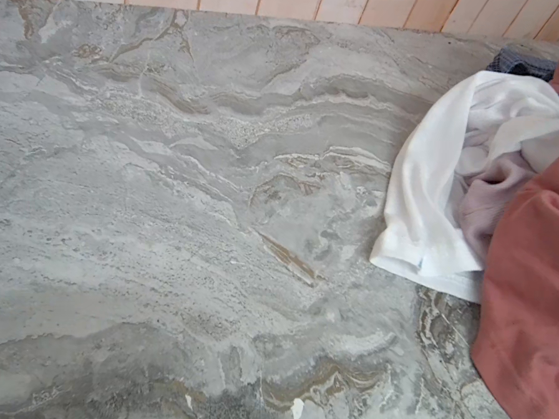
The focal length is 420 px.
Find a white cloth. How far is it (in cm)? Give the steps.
Pixel: (501, 113)
Edges: (402, 276), (543, 81)
Span in the image = √((543 - 402)² + (276 - 81)²) = 241 px
Actual span ≈ 19.3 cm
Depth = focal length · actual span / span in the image = 420 · 19.3 / 241 = 33.6 cm
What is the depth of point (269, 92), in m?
0.383
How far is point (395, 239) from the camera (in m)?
0.302
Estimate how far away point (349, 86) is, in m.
0.419
